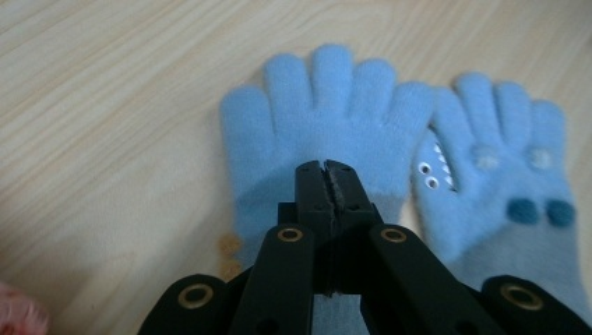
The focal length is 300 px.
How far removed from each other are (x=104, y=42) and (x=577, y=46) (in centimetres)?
26.3

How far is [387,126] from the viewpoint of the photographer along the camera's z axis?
5.39 inches

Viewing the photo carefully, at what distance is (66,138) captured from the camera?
0.133 metres

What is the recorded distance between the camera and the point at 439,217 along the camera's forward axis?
13.6 centimetres

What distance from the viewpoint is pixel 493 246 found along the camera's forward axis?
130 mm

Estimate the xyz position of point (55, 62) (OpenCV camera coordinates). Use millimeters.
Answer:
(-113, -50, 141)

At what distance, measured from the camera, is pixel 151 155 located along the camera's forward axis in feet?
0.442

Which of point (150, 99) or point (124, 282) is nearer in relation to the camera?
point (124, 282)

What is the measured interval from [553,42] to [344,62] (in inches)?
5.36

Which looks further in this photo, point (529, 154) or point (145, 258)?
point (529, 154)

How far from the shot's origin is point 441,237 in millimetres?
133

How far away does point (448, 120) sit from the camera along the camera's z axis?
0.149 m

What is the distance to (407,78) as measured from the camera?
0.527ft

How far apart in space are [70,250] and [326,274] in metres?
0.108

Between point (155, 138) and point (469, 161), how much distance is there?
0.480 ft

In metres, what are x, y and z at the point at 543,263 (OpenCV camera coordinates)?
(0.106, 0.041, 0.128)

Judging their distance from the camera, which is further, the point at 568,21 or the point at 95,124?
the point at 568,21

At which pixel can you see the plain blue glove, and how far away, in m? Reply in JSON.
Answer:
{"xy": [321, 117], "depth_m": 0.135}
